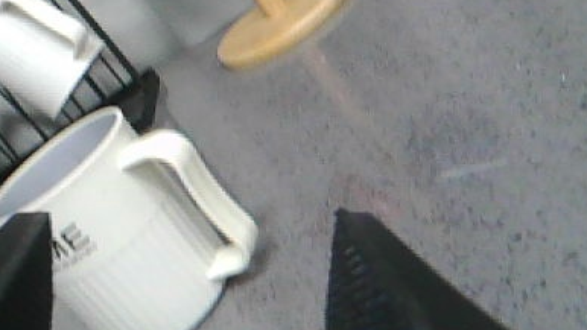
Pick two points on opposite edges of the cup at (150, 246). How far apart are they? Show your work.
Actual size ≈ 12.1 cm
Endpoints: (47, 143), (211, 308)
Apparent size = √((211 − 47)² + (308 − 143)²) = 233 px
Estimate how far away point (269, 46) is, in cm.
60.2
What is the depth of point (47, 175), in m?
0.391
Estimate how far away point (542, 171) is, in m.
0.292
